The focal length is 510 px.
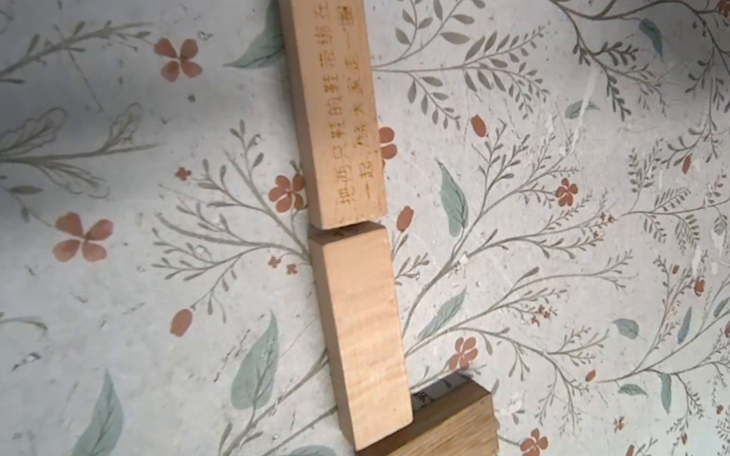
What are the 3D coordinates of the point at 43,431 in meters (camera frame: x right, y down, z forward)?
(-0.087, 0.053, 0.164)

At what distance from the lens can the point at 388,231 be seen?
0.20 metres

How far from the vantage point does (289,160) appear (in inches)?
7.03

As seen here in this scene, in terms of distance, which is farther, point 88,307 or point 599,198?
point 599,198

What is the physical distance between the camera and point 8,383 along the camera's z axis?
0.16m

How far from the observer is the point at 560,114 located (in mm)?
225

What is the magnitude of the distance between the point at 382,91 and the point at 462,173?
0.153 ft

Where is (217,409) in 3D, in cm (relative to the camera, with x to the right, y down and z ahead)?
(-4.7, 5.6, 18.3)

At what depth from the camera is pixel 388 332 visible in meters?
0.19

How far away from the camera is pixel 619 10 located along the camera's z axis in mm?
230

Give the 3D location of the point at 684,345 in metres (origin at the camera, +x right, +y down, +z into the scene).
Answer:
(0.206, 0.072, 0.302)

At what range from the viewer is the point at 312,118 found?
166mm

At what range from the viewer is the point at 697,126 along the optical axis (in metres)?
0.27

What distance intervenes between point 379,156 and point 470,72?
0.188 feet

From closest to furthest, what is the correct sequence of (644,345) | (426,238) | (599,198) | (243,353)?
(243,353), (426,238), (599,198), (644,345)

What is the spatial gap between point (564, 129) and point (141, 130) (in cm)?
17.1

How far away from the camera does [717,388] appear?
32.9cm

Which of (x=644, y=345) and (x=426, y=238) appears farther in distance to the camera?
(x=644, y=345)

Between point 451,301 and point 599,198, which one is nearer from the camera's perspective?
point 451,301

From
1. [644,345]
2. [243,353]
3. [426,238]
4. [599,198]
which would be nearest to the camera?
[243,353]

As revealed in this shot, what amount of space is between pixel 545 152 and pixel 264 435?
158mm

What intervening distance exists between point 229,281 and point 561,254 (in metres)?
0.15

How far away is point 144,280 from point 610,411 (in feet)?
0.81
